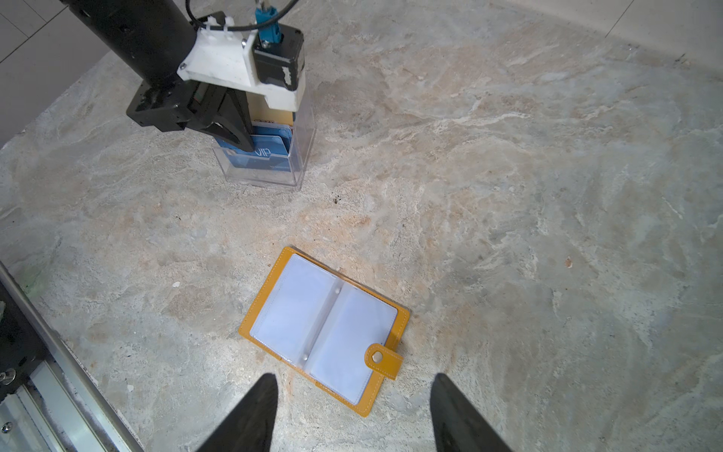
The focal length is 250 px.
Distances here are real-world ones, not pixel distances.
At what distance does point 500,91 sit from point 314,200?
28.8 cm

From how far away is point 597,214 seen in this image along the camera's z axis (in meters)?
0.281

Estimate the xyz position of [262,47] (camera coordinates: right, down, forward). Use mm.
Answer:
(-62, -131, 182)

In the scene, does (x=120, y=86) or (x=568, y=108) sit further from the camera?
(x=120, y=86)

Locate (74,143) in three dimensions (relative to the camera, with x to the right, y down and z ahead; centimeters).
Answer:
(-43.5, -15.2, 40.4)

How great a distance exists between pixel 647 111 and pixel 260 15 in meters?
0.446

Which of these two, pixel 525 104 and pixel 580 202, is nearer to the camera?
pixel 580 202

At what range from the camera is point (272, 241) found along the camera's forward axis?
0.315m

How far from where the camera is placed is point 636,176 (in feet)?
0.948

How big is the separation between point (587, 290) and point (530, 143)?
0.171 metres

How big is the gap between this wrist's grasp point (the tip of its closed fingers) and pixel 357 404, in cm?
18.3

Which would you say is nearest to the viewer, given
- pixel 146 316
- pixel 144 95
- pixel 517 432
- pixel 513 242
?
pixel 144 95

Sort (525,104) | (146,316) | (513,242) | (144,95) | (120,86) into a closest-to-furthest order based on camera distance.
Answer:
(144,95), (513,242), (146,316), (525,104), (120,86)

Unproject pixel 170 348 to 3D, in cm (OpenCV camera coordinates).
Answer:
(-20.4, 11.1, 29.1)

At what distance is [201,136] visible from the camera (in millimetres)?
377

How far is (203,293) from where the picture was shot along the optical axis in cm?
30.5

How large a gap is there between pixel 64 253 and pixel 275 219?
0.975 ft

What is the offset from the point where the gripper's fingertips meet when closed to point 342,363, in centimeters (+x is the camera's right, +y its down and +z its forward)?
(-0.5, 6.3, 16.3)

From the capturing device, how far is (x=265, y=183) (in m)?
0.332

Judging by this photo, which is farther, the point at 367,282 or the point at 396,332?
the point at 367,282

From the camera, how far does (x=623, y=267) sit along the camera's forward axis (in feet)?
0.863

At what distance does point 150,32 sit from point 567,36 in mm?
497

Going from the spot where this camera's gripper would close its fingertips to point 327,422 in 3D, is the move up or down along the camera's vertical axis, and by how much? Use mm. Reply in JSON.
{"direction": "down", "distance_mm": 114}

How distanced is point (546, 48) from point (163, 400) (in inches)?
25.10

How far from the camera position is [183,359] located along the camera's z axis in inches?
11.23

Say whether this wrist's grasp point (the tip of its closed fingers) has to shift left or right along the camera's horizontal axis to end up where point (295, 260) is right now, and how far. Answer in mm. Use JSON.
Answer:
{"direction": "left", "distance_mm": 60}

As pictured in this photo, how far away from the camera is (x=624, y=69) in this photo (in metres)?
0.331
